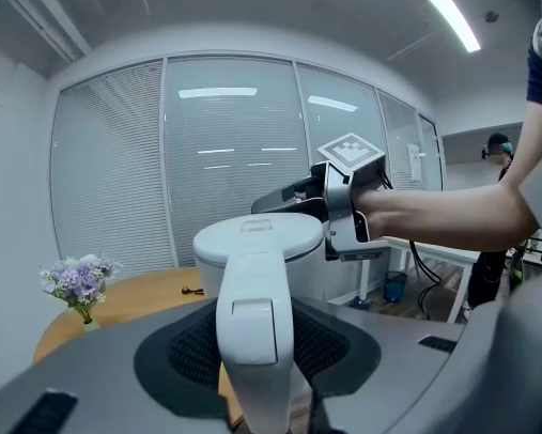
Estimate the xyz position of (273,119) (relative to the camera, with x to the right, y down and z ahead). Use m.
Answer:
(0.028, -0.735, 1.109)

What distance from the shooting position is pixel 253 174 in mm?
1103

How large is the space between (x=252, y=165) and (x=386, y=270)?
1.930 m

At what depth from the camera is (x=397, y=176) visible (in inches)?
63.98

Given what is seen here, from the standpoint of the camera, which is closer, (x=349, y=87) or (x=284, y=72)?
(x=284, y=72)

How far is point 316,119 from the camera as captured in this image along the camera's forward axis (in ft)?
4.001

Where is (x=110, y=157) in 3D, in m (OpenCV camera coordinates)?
(-1.070, -0.413, 0.749)

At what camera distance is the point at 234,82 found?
0.993 metres

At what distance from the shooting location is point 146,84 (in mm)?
778

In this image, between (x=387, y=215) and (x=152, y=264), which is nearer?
(x=387, y=215)

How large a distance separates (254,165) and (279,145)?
0.243 meters

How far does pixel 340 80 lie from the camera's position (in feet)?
4.224

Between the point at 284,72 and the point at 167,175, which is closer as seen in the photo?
the point at 167,175

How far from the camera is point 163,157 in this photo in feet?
2.907

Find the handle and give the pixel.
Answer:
(253, 311)

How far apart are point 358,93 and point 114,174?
229.7 centimetres

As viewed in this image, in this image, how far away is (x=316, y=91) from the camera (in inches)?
47.44

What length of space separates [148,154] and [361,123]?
73.84 inches
